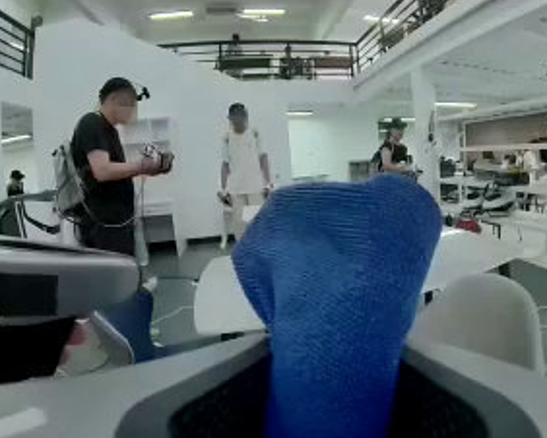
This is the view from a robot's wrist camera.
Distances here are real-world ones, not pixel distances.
Input: Estimate the distance that separates pixel <299, 30> and pixel <489, 204>.
Output: 8.68 m.
Input: Kindly provide the distance between pixel <474, 30> and pixel <233, 324>.
Output: 3.50 m.
Input: Looking at this photo, what's the depth of pixel <489, 204>?
Output: 2.68 m.
Input: Which one is deeper in the image, pixel <474, 30> or pixel <233, 324>?
Output: Pixel <474, 30>.
Input: Can you tell me which is farther away, pixel <299, 30> or pixel <214, 103>?
Output: Pixel <299, 30>.
Input: depth from camera for pixel <268, 130>
Output: 4.53 m.
